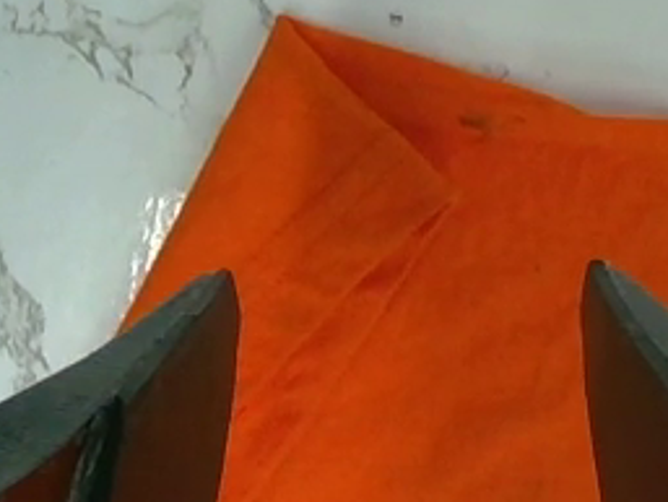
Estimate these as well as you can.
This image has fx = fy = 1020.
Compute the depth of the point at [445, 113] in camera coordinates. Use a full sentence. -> In this image, the depth of the point at [445, 113] is roughly 22.4 cm.
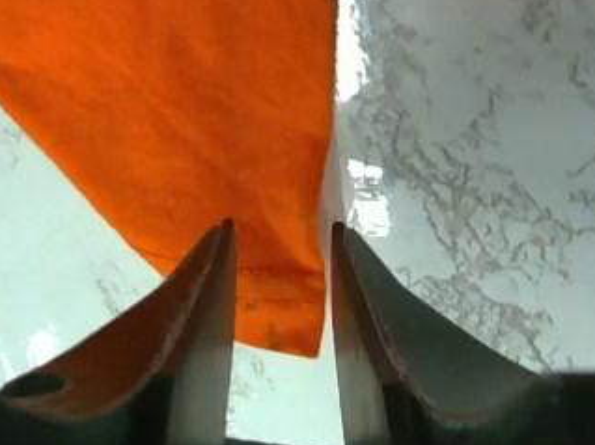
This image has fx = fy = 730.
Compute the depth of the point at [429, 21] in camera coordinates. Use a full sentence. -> In this image, the depth of the point at [429, 21] is roughly 14.7 cm.
